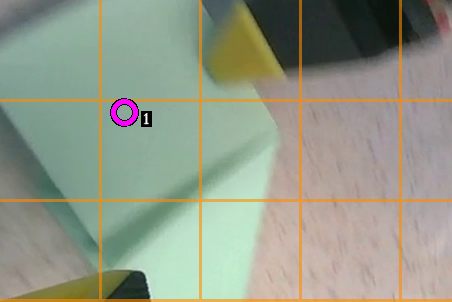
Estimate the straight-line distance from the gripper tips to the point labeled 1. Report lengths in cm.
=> It's 16.4 cm.
